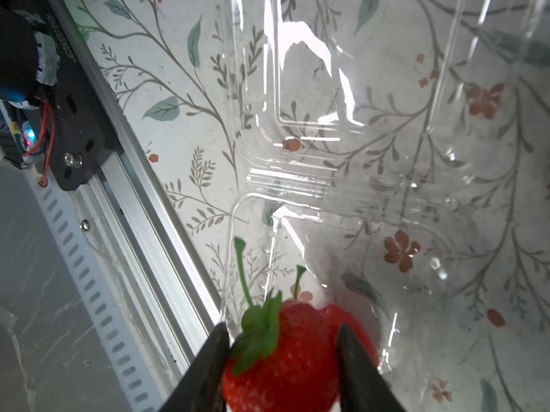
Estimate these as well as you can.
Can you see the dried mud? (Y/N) N
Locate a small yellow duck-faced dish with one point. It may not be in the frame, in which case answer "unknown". unknown
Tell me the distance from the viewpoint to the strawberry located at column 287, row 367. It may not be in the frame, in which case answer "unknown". 7.7 cm
